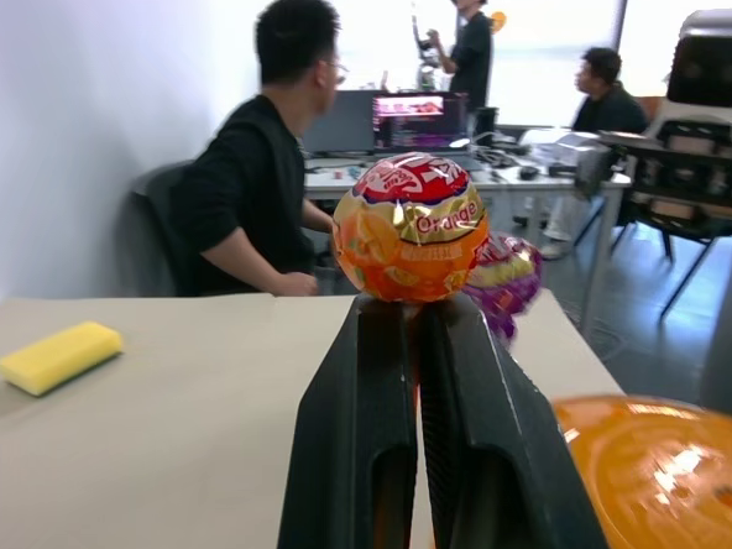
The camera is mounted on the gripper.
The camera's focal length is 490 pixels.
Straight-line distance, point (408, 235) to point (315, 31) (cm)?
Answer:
about 99.5cm
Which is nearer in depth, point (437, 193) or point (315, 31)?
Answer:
point (437, 193)
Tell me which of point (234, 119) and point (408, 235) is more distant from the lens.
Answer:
point (234, 119)
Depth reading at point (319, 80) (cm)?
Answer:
about 101.9cm
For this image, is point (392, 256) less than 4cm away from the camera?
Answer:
no
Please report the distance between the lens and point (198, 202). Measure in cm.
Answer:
about 85.1cm
